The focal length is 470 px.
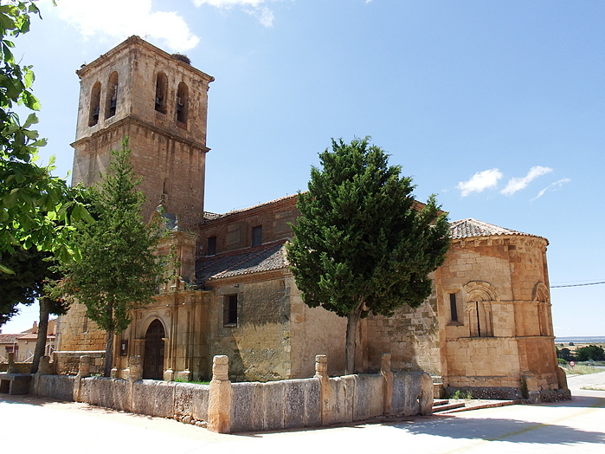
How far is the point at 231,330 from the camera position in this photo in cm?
1702

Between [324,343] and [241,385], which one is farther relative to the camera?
[324,343]

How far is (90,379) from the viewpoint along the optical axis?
1474 centimetres

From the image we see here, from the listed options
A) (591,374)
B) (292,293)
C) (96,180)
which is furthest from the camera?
(591,374)

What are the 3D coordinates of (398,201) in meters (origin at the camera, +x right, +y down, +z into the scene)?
(2.64, -0.70, 12.88)

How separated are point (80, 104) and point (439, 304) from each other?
22.3 meters

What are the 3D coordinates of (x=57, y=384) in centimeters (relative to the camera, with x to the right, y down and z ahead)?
(-844, 543, 1645)

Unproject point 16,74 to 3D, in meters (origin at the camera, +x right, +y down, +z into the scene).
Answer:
(-2.72, -1.44, 4.64)

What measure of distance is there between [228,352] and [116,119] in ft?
45.1

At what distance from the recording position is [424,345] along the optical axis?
55.3ft

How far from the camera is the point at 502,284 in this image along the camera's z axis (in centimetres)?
1665

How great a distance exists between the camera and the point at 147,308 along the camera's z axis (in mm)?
19612

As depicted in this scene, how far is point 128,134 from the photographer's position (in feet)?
76.6

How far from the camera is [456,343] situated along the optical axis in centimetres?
1667

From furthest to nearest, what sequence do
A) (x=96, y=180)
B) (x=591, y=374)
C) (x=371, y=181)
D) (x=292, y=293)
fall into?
(x=591, y=374) → (x=96, y=180) → (x=292, y=293) → (x=371, y=181)

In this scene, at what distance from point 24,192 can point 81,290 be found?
43.8ft

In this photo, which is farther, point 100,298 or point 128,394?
point 100,298

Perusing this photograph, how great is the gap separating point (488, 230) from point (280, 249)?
790cm

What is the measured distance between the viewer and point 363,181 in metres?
12.6

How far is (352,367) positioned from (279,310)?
3.69m

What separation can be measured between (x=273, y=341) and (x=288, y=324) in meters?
0.86

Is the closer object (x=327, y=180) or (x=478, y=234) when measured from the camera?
(x=327, y=180)

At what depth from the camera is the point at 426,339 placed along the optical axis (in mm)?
16836
